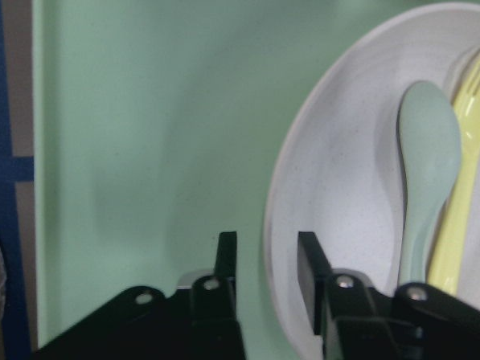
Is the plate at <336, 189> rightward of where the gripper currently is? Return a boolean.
true

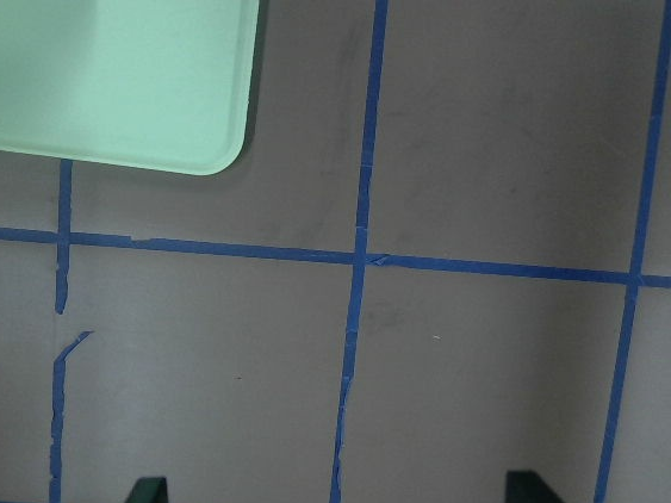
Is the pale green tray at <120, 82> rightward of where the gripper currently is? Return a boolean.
false

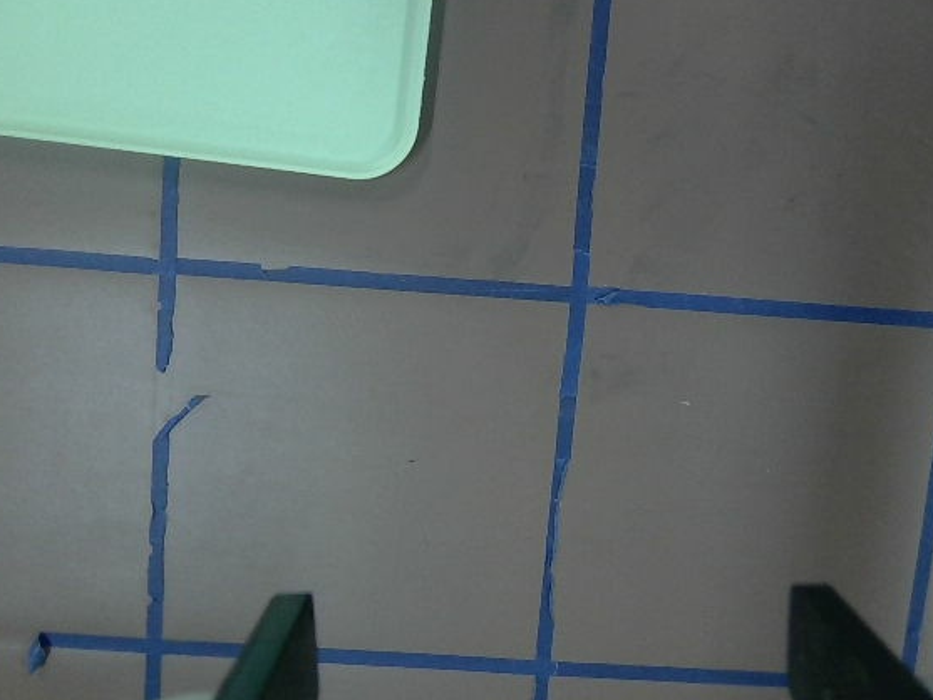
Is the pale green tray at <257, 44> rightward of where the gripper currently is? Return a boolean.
false

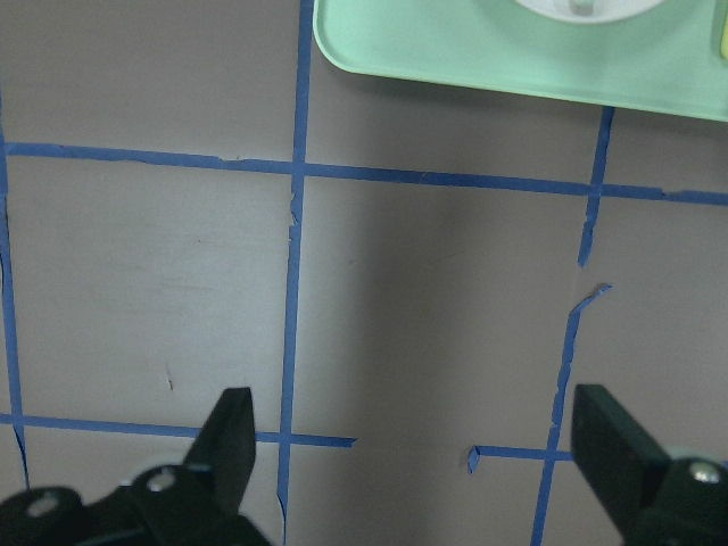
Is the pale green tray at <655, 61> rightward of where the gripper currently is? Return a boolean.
true

